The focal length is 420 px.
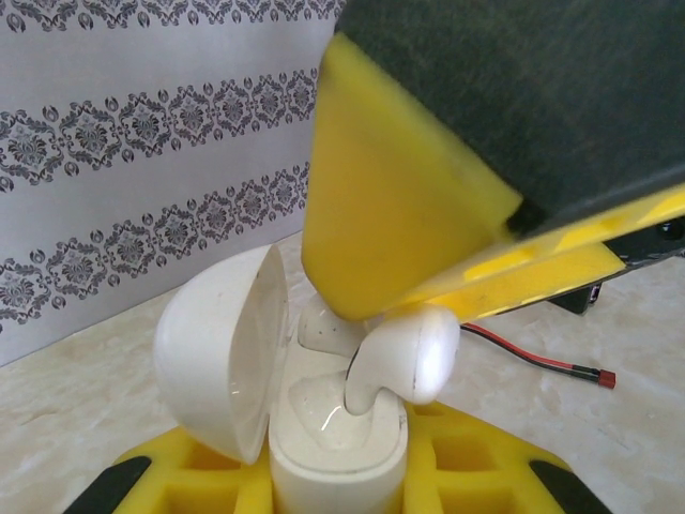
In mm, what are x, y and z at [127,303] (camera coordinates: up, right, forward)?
(-53, -254, 514)

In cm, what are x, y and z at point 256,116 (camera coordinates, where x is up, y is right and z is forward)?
(20.0, -10.9, 58.2)

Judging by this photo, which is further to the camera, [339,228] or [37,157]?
[37,157]

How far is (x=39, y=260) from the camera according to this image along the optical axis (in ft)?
1.432

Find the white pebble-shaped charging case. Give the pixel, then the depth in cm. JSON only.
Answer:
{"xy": [321, 460], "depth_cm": 5.4}

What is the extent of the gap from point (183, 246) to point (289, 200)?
183 millimetres

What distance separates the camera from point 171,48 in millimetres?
480

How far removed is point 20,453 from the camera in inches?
12.90

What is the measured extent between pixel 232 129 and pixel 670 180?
1.885 ft

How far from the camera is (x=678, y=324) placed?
15.22 inches

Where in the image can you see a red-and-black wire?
(535, 359)

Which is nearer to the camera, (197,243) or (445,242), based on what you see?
(445,242)

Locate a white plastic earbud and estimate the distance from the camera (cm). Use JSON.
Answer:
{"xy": [405, 353], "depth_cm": 6.1}

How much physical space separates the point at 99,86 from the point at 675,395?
1.947ft

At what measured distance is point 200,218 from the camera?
559mm

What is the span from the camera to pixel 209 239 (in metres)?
0.574

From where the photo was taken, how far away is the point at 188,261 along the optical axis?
1.833ft

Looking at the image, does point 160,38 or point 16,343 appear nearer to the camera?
point 16,343

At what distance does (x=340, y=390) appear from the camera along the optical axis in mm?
67

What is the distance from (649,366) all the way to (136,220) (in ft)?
1.761
